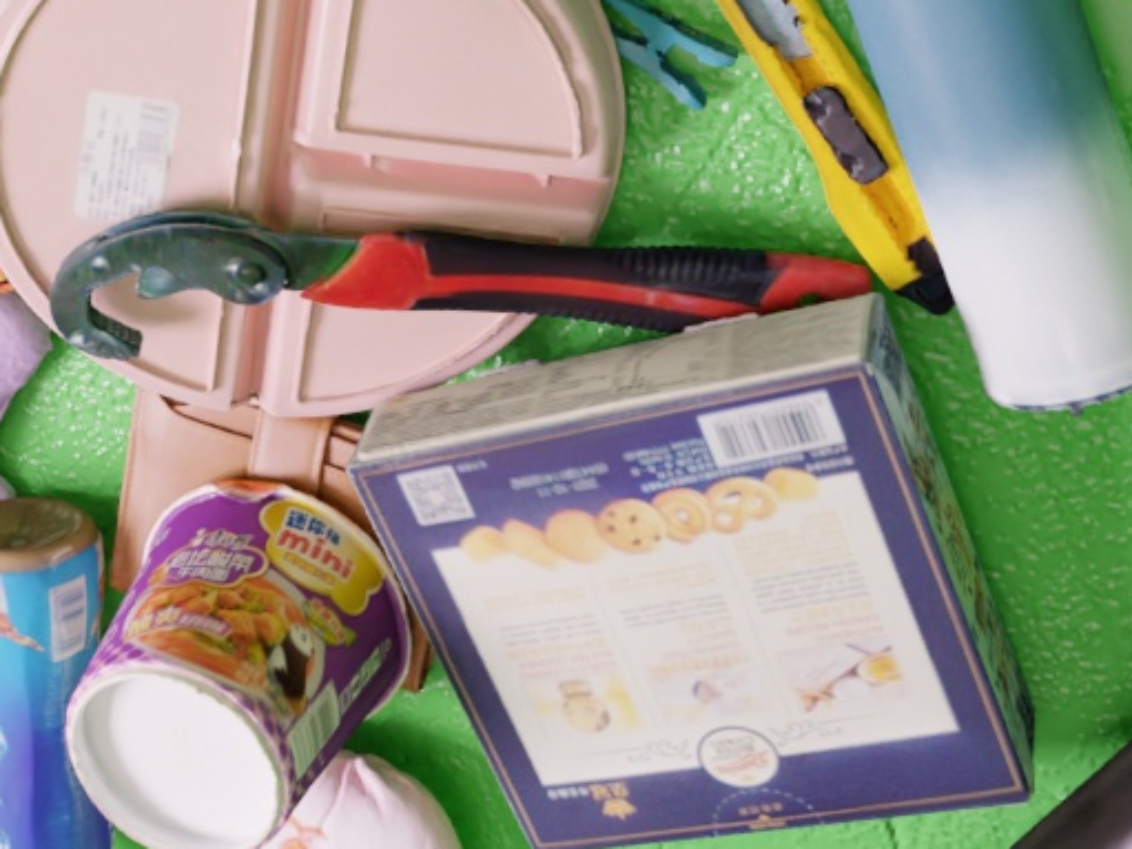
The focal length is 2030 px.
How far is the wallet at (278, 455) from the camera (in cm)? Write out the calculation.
Opposite edges: (110, 579), (421, 626)
Physical size ≈ 12.0 cm
Size in pixels = √((421 − 110)² + (626 − 579)²) = 315 px
Depth = focal length × physical size ÷ size in pixels = 2030 × 12.0 ÷ 315 = 77.3 cm
